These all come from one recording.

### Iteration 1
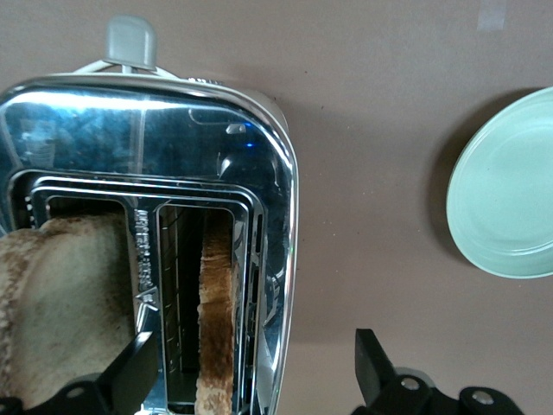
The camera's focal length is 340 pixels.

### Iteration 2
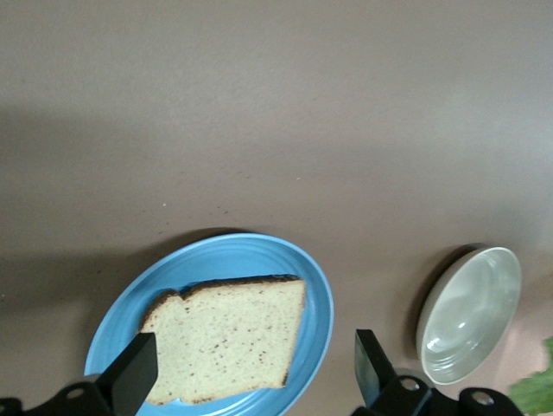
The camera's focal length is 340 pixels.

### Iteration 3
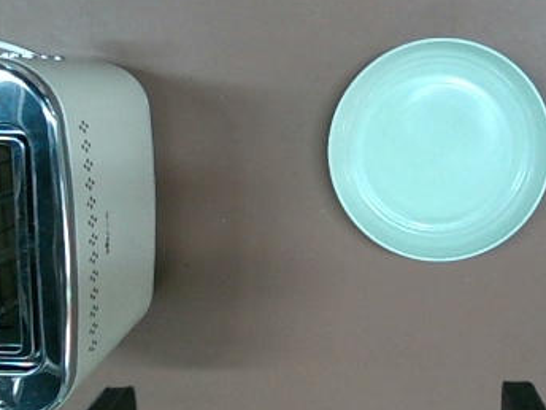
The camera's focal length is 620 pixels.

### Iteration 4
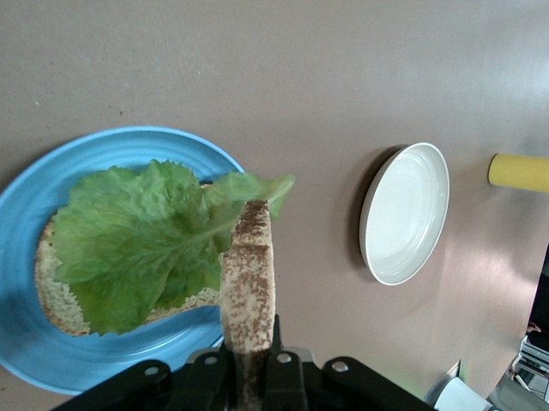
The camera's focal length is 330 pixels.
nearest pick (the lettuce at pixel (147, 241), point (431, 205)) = lettuce at pixel (147, 241)
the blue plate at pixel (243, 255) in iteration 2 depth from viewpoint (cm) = 26.7
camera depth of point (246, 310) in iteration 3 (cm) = 60.5
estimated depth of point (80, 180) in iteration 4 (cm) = 20.8
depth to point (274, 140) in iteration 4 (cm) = 31.5
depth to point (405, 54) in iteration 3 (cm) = 51.7
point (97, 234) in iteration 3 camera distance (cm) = 45.9
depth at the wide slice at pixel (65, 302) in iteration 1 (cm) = 14.6
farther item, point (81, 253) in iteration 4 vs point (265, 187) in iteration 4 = point (265, 187) in iteration 4
